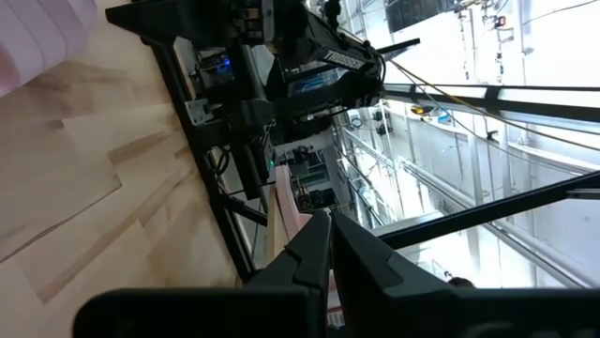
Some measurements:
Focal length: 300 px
depth offset pixel (x=440, y=236) relative to pixel (x=70, y=288)	466 mm.
Euclidean distance pixel (x=70, y=288) to pixel (x=385, y=175)	4393 mm.
pixel (x=385, y=175) compared to pixel (x=443, y=31), nearer	Pixel (x=443, y=31).
pixel (x=145, y=88) depth value	502 mm.
larger camera distance pixel (x=330, y=218) or pixel (x=87, y=222)	Pixel (x=87, y=222).
direct distance pixel (x=440, y=236)–pixel (x=443, y=31)	3080 mm.
distance between pixel (x=87, y=222) and pixel (x=145, y=88)	284 mm.
